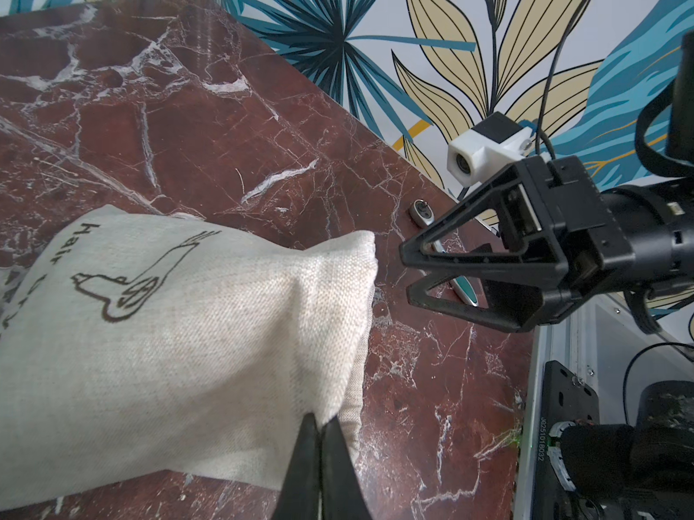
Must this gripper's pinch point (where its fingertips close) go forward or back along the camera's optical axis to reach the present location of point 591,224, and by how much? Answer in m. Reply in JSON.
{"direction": "forward", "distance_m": 0.061}

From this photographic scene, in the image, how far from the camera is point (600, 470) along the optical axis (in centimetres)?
28.4

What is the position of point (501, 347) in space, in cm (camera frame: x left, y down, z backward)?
(-18.6, 10.0, -37.7)

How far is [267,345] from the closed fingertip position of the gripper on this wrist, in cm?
2.9

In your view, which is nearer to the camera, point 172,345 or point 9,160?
point 172,345

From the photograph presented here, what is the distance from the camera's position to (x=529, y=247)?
158mm

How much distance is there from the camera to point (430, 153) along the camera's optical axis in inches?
20.60

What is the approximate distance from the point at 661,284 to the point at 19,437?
0.319 m

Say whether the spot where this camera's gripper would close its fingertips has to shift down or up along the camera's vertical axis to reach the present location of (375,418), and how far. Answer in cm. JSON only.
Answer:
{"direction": "down", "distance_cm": 8.6}

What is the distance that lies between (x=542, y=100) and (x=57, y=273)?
37.5 centimetres

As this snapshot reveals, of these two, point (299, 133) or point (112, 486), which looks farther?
point (299, 133)

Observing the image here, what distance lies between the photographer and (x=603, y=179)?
438 millimetres

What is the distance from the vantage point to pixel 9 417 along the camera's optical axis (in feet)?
0.348

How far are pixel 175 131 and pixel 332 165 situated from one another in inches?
7.58

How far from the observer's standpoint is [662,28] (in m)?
0.332

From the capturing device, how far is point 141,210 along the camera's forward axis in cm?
25.9

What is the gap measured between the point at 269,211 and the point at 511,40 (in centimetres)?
36.4

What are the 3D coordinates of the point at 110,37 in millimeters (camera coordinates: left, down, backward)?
(294, -259, -332)

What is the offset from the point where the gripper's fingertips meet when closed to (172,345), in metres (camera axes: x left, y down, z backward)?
(0.056, -0.020, -0.007)

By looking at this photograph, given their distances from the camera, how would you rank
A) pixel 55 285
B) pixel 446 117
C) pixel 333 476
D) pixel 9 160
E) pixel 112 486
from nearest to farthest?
pixel 333 476 → pixel 55 285 → pixel 112 486 → pixel 9 160 → pixel 446 117

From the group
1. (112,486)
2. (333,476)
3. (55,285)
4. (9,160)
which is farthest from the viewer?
(9,160)

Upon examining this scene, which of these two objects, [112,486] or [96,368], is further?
[112,486]

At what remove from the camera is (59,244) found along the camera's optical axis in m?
0.164

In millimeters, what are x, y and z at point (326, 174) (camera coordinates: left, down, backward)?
(29, -106, -383)

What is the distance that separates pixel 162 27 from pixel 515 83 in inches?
19.13

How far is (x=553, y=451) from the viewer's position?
12.68 inches

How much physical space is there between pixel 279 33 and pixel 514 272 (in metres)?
0.561
